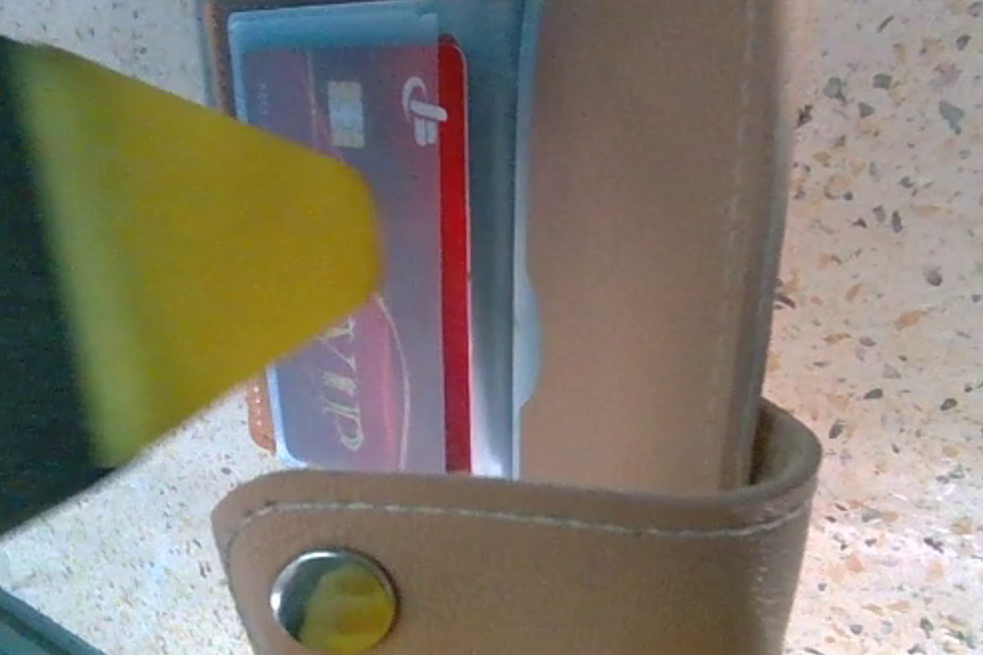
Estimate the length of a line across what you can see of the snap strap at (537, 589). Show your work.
True size ≈ 4.4 cm
Edge pixels: (246, 629), (801, 553)
Size in the image = √((801 − 246)² + (629 − 553)²) = 560 px
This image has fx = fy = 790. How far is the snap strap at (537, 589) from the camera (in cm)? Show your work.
Distance = focal length × true size ÷ size in the image = 790 × 4.4 ÷ 560 = 6.2 cm
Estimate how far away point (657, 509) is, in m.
0.057
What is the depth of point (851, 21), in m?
0.103
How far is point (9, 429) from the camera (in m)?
0.064
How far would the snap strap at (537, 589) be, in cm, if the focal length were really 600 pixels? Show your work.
Distance = focal length × true size ÷ size in the image = 600 × 4.4 ÷ 560 = 4.7 cm
